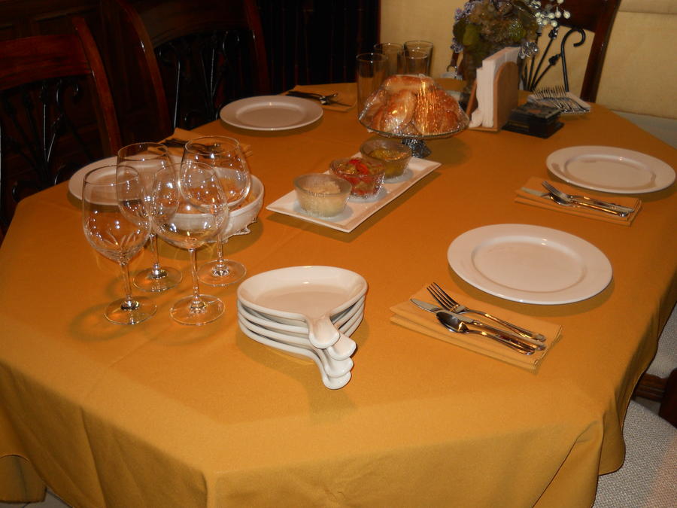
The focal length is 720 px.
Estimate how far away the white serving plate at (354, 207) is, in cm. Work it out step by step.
Endpoints: (267, 210), (440, 164)
Actual size ≈ 36.8 cm
Size in the image = √((440 − 267)² + (210 − 164)²) = 179 px
Distance from the camera = focal length × actual size ÷ size in the image = 720 × 36.8 ÷ 179 = 148.0 cm
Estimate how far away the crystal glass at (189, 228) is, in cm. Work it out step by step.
Endpoints: (186, 162), (186, 324)
Actual size ≈ 23.4 cm
Size in the image = 324 − 162 = 162 px
Distance from the camera = focal length × actual size ÷ size in the image = 720 × 23.4 ÷ 162 = 104.0 cm
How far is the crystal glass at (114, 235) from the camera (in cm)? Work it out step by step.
Endpoints: (108, 165), (126, 324)
Actual size ≈ 23.0 cm
Size in the image = √((126 − 108)² + (324 − 165)²) = 160 px
Distance from the camera = focal length × actual size ÷ size in the image = 720 × 23.0 ÷ 160 = 103.5 cm
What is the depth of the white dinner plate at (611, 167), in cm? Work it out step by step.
Endpoints: (545, 160), (675, 179)
Actual size ≈ 28.8 cm
Size in the image = √((675 − 545)² + (179 − 160)²) = 131 px
Distance from the camera = focal length × actual size ÷ size in the image = 720 × 28.8 ÷ 131 = 158.3 cm
